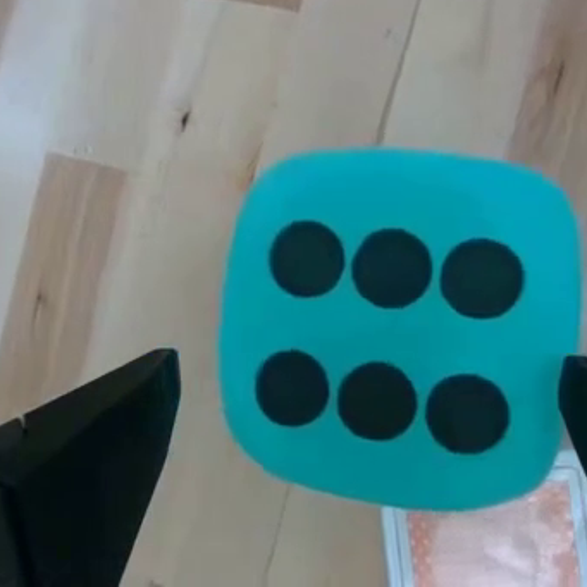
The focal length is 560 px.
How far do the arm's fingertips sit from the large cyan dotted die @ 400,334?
~0.011 meters

